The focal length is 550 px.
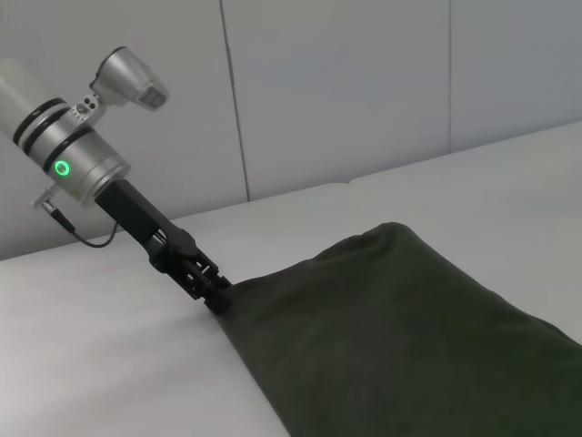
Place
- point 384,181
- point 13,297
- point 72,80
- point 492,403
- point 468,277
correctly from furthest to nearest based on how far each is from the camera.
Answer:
point 384,181
point 72,80
point 13,297
point 468,277
point 492,403

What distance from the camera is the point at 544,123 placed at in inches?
41.23

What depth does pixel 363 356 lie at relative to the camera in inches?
17.29

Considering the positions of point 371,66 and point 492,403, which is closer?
point 492,403

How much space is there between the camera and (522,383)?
39.0 cm

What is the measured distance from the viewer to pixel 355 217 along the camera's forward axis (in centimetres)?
73.9

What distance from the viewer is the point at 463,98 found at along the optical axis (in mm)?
965

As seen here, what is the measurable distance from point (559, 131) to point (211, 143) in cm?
64.9

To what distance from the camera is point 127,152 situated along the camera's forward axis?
0.784 meters

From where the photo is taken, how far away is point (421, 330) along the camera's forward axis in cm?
46.7

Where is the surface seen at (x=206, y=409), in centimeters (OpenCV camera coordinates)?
(-6.6, 13.9, 40.8)

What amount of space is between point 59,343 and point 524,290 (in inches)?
17.20

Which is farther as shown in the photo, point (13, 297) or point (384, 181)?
point (384, 181)

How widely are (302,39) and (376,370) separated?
55.6 cm

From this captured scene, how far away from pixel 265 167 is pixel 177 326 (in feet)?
1.271

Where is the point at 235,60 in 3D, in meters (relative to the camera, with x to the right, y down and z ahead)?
(-0.088, -0.230, 0.796)

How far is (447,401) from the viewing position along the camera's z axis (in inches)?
14.95
